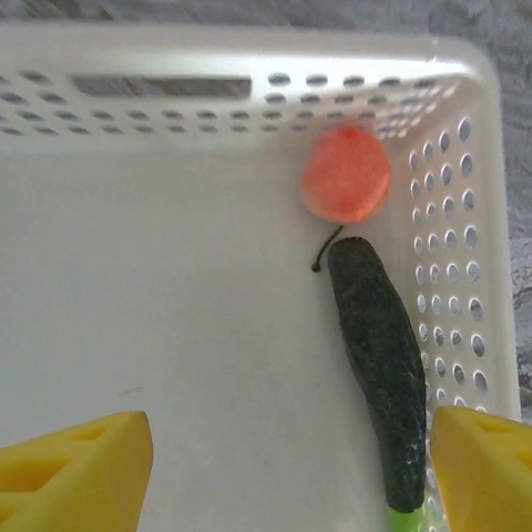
- the dark vegetable at (376, 327) width, estimated (inches): 1.3
- lens-to-dark vegetable at (376, 327) distance (inches): 8.1
- the dark vegetable at (376, 327) longest visible dimension (inches): 5.3
- the white basket at (126, 241) distance from viewpoint (inches): 8.7
